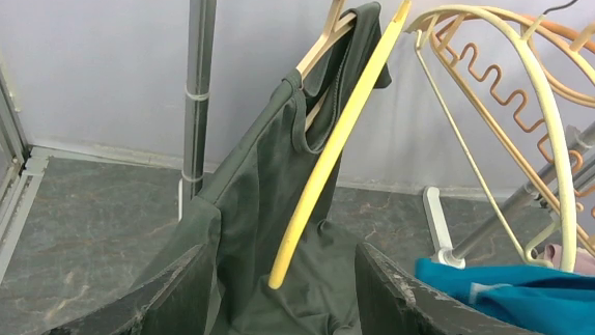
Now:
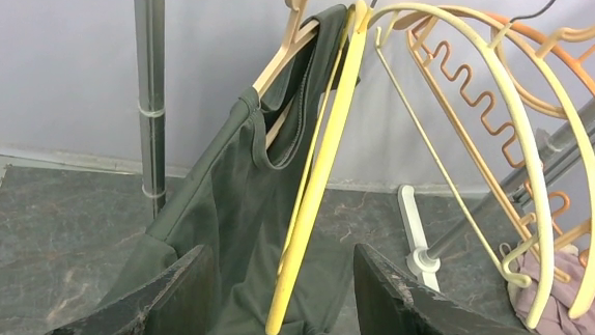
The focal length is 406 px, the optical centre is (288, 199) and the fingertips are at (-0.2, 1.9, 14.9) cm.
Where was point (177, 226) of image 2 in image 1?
[226, 191]
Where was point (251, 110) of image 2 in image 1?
[294, 89]
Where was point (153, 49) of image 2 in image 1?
[204, 32]
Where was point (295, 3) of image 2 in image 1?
out of view
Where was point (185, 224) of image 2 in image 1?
[232, 191]
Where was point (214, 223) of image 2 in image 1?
[256, 196]
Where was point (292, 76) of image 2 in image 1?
[329, 66]
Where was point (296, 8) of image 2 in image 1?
out of view
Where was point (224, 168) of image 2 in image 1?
[267, 143]
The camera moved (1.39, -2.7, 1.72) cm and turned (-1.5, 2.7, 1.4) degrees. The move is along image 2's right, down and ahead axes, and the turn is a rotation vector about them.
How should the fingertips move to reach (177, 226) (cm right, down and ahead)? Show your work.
In image 1: (226, 191)
Lens distortion: small
With the camera's turn undone = (226, 191) rotated by (1.5, -2.7, -1.4) degrees = (206, 182)
Disparity in y = 182 − 226 = -44 px
Pixels from centre = 182 − 199 = -17 px
Depth = (focal length × move down − pixels from centre × move ahead) / disparity = (406 × (-2.7) − (-17) × 1.72) / (-44) = (-1096.2 − (-29.24)) / (-44) = -1066.96 / (-44) = 24.2 cm
Right of the camera = (x − centre x) × depth / focal length = (177 − 288) × 24.2 / 406 = -6.6 cm
Down from the camera = (y − centre y) × depth / focal length = (226 − 199) × 24.2 / 406 = 1.6 cm
Offset = (right, down, depth) − fingertips = (-6.6, 1.6, 24.2) − (-0.2, 1.9, 14.9) = (-6.4, -0.3, 9.3) cm
Is that point where the fingertips would close? no
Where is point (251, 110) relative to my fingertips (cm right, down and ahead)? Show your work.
In image 1: (294, 89)
Lens distortion: small
With the camera's turn undone = (294, 89) rotated by (1.5, -2.7, -1.4) degrees = (272, 78)
Disparity in y = 78 − 110 = -32 px
Pixels from centre = 78 − 199 = -121 px
Depth = (focal length × move down − pixels from centre × move ahead) / disparity = (406 × (-2.7) − (-121) × 1.72) / (-32) = (-1096.2 − (-208.12)) / (-32) = -888.08 / (-32) = 27.8 cm
Right of the camera = (x − centre x) × depth / focal length = (251 − 288) × 27.8 / 406 = -2.5 cm
Down from the camera = (y − centre y) × depth / focal length = (110 − 199) × 27.8 / 406 = -6.1 cm
Offset = (right, down, depth) − fingertips = (-2.5, -6.1, 27.8) − (-0.2, 1.9, 14.9) = (-2.3, -8.0, 12.9) cm
Is that point where the fingertips would close? no
